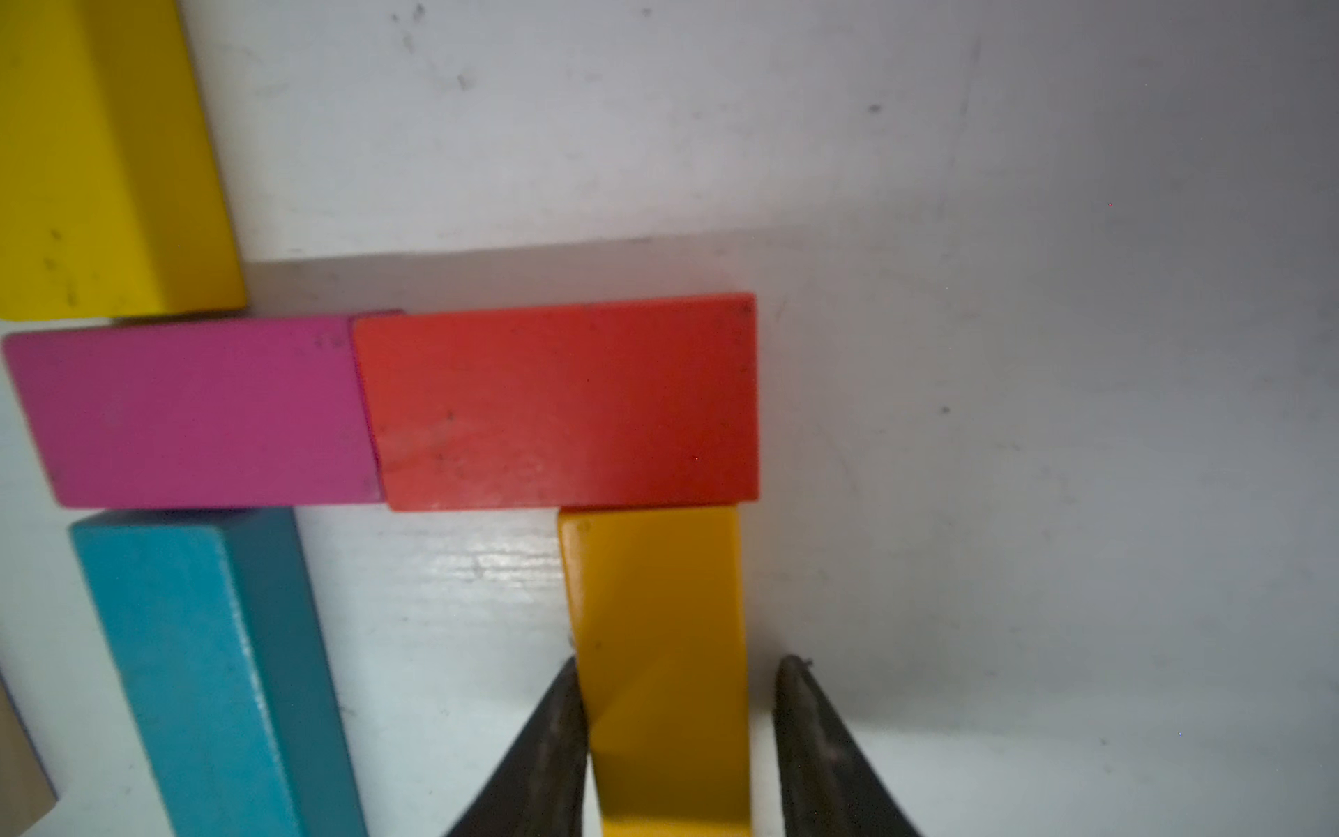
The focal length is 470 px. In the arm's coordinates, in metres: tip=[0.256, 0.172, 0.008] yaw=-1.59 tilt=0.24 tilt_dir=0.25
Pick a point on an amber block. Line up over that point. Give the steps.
Amber block: at (651, 579)
Going straight down, the gripper lands at: (693, 688)
Error right in the picture: about -0.008 m
Error up in the picture: about 0.029 m
Picture right, in the arm's axes = (cos(yaw), sin(yaw)) = (cos(-1.59), sin(-1.59)) = (-0.019, -1.000)
Picture up, in the arm's axes = (-sin(yaw), cos(yaw)) = (1.000, -0.019)
Move = error right * picture right + error up * picture up = -0.008 * (-0.019, -1.000) + 0.029 * (1.000, -0.019) = (0.029, 0.007) m
Target = tip + move = (0.256, 0.172) + (0.029, 0.007) = (0.285, 0.179) m
Distance to move = sqrt(0.029^2 + 0.007^2) = 0.030 m
Lined up before moving (within 0.02 m)? 0.030 >= 0.02, so no
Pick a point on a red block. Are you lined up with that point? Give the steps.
Red block: at (565, 402)
Going straight down, the gripper lands at: (693, 688)
Error right in the picture: about -0.021 m
Error up in the picture: about 0.057 m
Picture right, in the arm's axes = (cos(yaw), sin(yaw)) = (cos(-1.59), sin(-1.59)) = (-0.019, -1.000)
Picture up, in the arm's axes = (-sin(yaw), cos(yaw)) = (1.000, -0.019)
Move = error right * picture right + error up * picture up = -0.021 * (-0.019, -1.000) + 0.057 * (1.000, -0.019) = (0.057, 0.020) m
Target = tip + move = (0.256, 0.172) + (0.057, 0.020) = (0.313, 0.192) m
Distance to move = sqrt(0.057^2 + 0.020^2) = 0.060 m
Lined up (within 0.02 m)? 0.060 >= 0.02, so no
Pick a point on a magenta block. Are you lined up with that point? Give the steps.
Magenta block: at (194, 414)
Going straight down, the gripper lands at: (693, 688)
Error right in the picture: about -0.082 m
Error up in the picture: about 0.053 m
Picture right, in the arm's axes = (cos(yaw), sin(yaw)) = (cos(-1.59), sin(-1.59)) = (-0.019, -1.000)
Picture up, in the arm's axes = (-sin(yaw), cos(yaw)) = (1.000, -0.019)
Move = error right * picture right + error up * picture up = -0.082 * (-0.019, -1.000) + 0.053 * (1.000, -0.019) = (0.055, 0.081) m
Target = tip + move = (0.256, 0.172) + (0.055, 0.081) = (0.311, 0.253) m
Distance to move = sqrt(0.055^2 + 0.081^2) = 0.098 m
Lined up (within 0.02 m)? 0.098 >= 0.02, so no
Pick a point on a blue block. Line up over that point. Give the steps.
Blue block: at (194, 652)
Going straight down, the gripper lands at: (693, 688)
Error right in the picture: about -0.095 m
Error up in the picture: about 0.009 m
Picture right, in the arm's axes = (cos(yaw), sin(yaw)) = (cos(-1.59), sin(-1.59)) = (-0.019, -1.000)
Picture up, in the arm's axes = (-sin(yaw), cos(yaw)) = (1.000, -0.019)
Move = error right * picture right + error up * picture up = -0.095 * (-0.019, -1.000) + 0.009 * (1.000, -0.019) = (0.011, 0.095) m
Target = tip + move = (0.256, 0.172) + (0.011, 0.095) = (0.267, 0.267) m
Distance to move = sqrt(0.011^2 + 0.095^2) = 0.096 m
Lined up before moving (within 0.02 m)? 0.096 >= 0.02, so no
